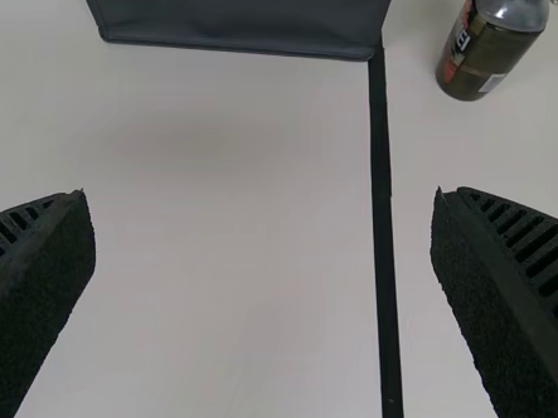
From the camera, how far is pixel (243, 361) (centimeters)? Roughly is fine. About 41 cm.
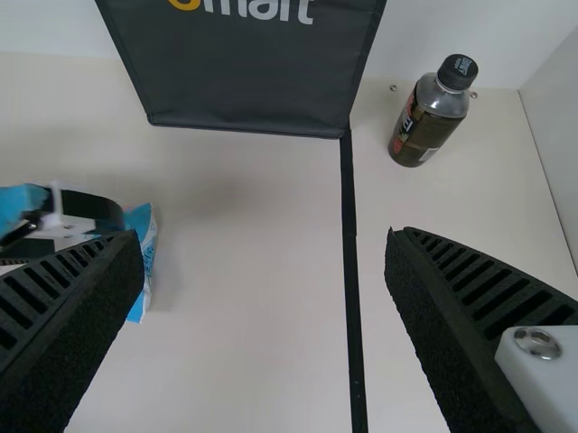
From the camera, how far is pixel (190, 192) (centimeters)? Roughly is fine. About 49 cm.
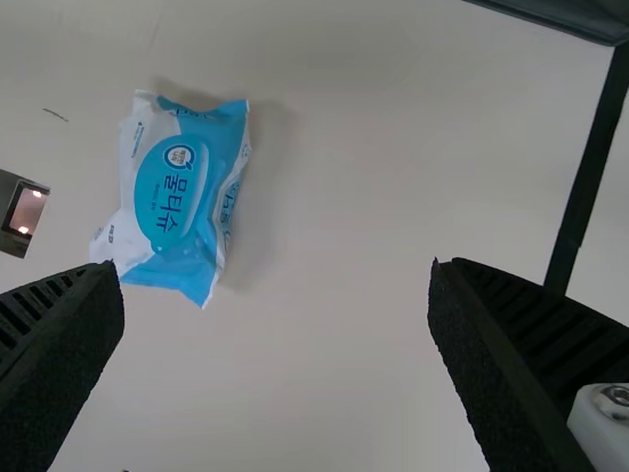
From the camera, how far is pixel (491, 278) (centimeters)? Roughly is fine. About 10 cm.
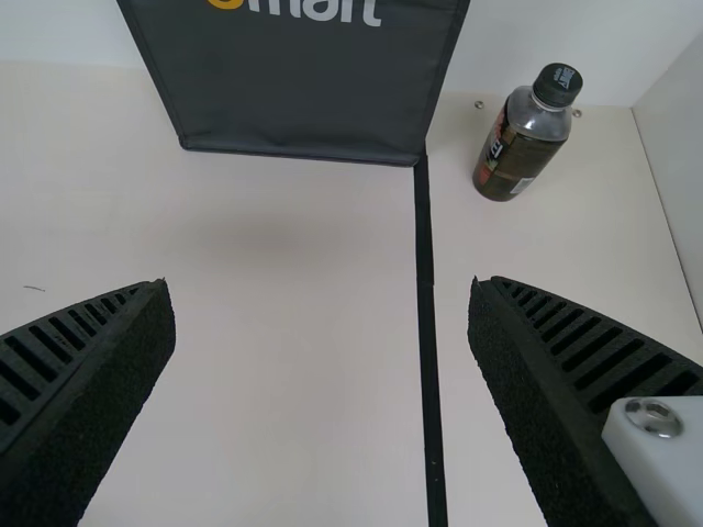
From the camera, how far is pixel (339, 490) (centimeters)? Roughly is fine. About 38 cm.
